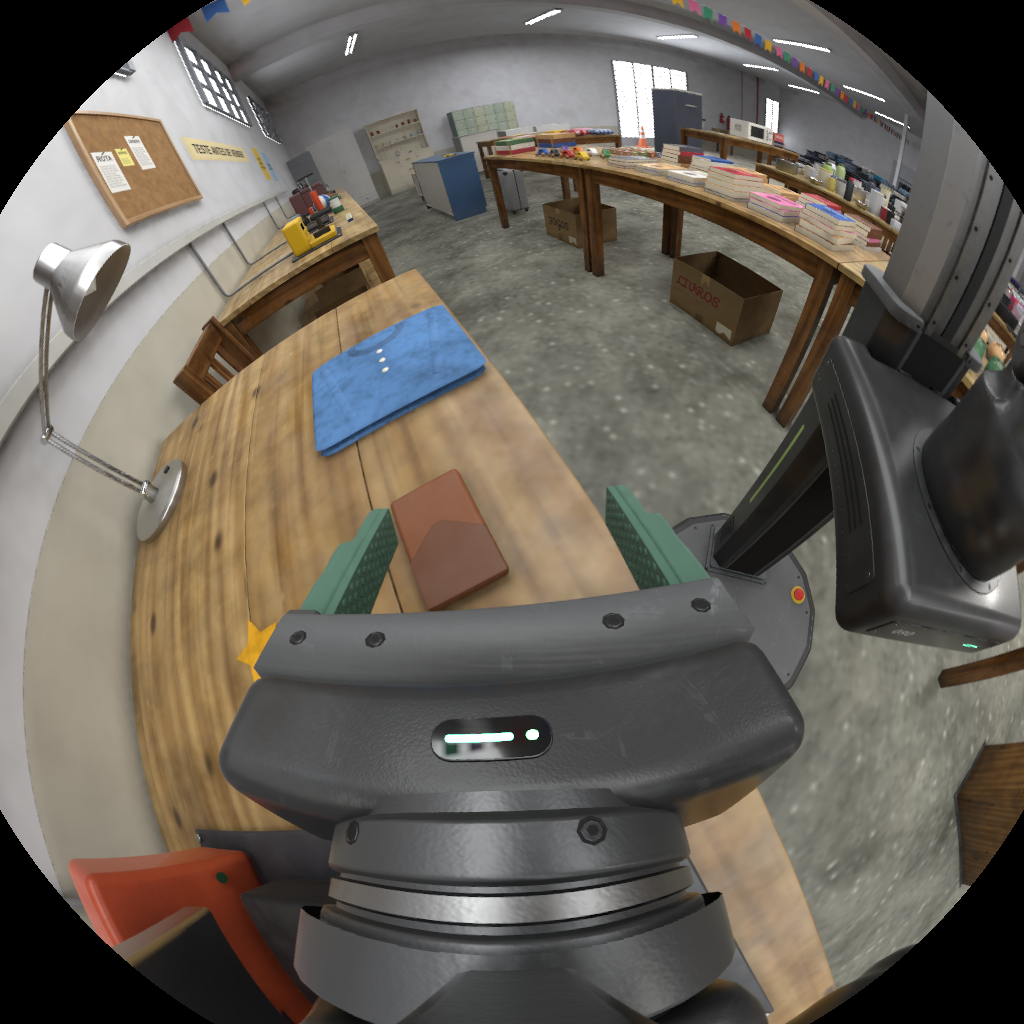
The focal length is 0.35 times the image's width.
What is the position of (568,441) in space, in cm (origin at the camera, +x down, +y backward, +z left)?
(-27.4, -135.9, -22.0)

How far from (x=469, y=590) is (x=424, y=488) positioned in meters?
0.102

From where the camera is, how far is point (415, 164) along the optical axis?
2.966 m

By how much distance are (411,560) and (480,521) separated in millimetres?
64

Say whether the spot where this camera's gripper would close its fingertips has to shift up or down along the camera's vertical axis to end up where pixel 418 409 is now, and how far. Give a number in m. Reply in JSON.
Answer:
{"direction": "up", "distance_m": 0.114}

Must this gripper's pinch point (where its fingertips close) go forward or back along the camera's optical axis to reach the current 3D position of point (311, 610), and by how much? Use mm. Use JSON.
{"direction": "back", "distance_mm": 72}

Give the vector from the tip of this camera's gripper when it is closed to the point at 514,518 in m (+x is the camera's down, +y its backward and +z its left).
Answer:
(0.004, -0.127, -0.008)

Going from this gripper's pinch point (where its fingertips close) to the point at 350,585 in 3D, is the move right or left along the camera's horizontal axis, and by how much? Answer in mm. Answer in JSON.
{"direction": "left", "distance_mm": 48}

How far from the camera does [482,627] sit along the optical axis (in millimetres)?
71

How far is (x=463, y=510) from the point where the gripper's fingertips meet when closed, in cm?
12.9

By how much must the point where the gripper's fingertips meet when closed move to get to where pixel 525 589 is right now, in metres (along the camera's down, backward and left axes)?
(0.056, -0.098, -0.016)

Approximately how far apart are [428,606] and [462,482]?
10.9cm

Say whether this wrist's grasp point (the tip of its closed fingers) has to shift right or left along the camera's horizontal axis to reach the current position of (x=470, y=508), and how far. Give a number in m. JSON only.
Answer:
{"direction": "left", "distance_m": 0.027}

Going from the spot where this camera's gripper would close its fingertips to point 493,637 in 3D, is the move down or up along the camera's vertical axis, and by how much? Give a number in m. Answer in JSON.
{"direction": "down", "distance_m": 0.024}

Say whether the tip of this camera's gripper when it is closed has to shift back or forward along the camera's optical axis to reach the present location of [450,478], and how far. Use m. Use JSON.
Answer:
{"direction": "forward", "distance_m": 0.142}

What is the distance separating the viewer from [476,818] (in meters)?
0.031

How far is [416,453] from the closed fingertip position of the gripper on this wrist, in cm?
20.8

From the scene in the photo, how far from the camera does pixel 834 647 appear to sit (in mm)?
804

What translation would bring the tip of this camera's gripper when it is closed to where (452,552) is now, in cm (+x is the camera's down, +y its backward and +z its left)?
(3.0, -10.9, 4.0)

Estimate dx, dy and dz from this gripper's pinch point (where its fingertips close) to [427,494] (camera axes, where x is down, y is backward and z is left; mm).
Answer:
(-17, -139, 67)
